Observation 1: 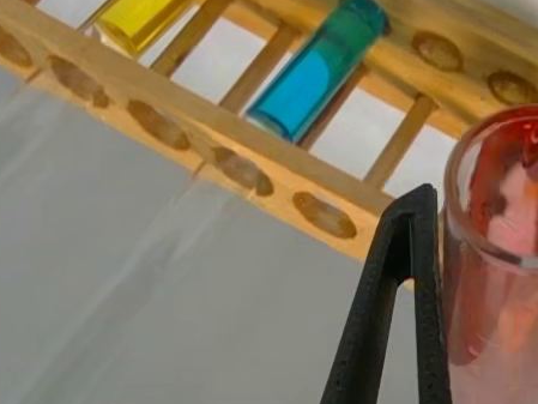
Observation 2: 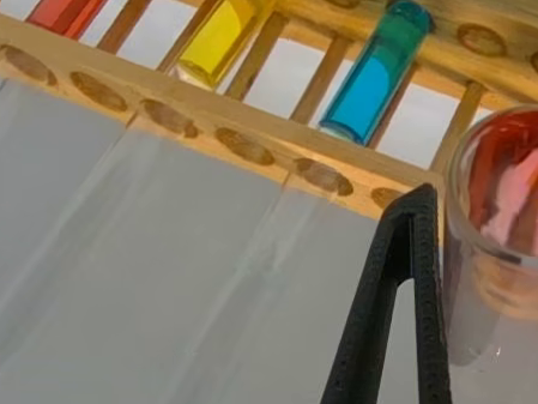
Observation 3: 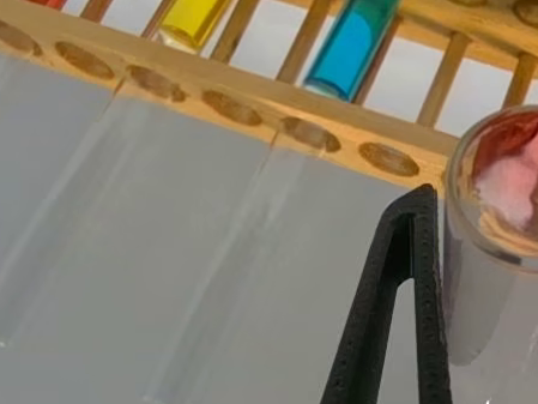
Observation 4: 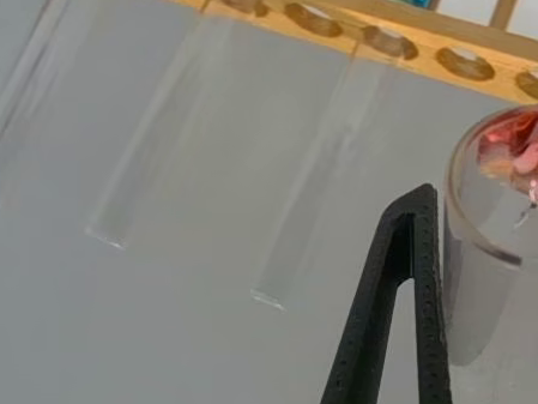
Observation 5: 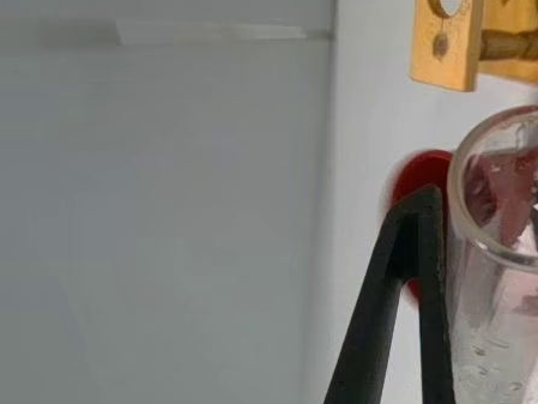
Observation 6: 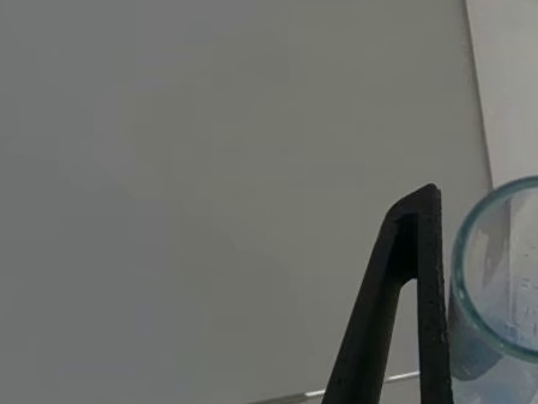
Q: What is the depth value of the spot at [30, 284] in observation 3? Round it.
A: The distance from the camera to the spot at [30, 284] in observation 3 is 27 centimetres.
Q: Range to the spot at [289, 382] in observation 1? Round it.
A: The depth of the spot at [289, 382] in observation 1 is 41 centimetres.
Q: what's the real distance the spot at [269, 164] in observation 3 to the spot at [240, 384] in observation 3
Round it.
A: A string stretched from the spot at [269, 164] in observation 3 to the spot at [240, 384] in observation 3 would measure 21 centimetres.
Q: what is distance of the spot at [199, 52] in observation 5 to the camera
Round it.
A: The estimated depth of the spot at [199, 52] in observation 5 from the camera is 50 centimetres.
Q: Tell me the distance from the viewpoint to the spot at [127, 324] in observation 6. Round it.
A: Along the camera's viewing axis, the spot at [127, 324] in observation 6 is 43 centimetres out.
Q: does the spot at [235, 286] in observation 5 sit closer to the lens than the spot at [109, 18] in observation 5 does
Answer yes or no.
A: no
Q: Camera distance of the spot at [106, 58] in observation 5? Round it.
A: The depth at the spot at [106, 58] in observation 5 is 48 centimetres.
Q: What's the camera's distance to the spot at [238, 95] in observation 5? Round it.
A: The distance from the camera to the spot at [238, 95] in observation 5 is 52 centimetres.
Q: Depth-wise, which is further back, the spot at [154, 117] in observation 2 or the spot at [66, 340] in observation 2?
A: Checking the spot at [154, 117] in observation 2 against the spot at [66, 340] in observation 2, the farther from the camera turns out to be the spot at [66, 340] in observation 2.
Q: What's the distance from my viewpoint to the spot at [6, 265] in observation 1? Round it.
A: Looking through the camera, the spot at [6, 265] in observation 1 is about 45 centimetres away.
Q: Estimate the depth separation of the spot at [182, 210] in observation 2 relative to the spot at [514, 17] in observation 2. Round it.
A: Measured from the camera, the spot at [182, 210] in observation 2 sits behind the spot at [514, 17] in observation 2 by 24 centimetres.
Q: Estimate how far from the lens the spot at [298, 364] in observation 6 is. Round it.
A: The spot at [298, 364] in observation 6 lies at roughly 45 centimetres from the camera.
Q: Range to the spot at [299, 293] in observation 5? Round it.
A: The depth of the spot at [299, 293] in observation 5 is 61 centimetres.
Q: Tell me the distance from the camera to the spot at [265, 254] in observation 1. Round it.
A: Measured from the camera, the spot at [265, 254] in observation 1 is 44 centimetres away.
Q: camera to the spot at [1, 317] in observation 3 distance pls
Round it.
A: The camera is separated from the spot at [1, 317] in observation 3 by 27 centimetres.
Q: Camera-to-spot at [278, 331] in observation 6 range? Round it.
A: Relative to the camera, the spot at [278, 331] in observation 6 sits at a depth of 45 centimetres.
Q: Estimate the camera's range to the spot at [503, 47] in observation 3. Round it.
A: The camera sees the spot at [503, 47] in observation 3 at a depth of 30 centimetres.
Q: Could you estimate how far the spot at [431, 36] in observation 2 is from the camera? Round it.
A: Looking through the camera, the spot at [431, 36] in observation 2 is about 29 centimetres away.
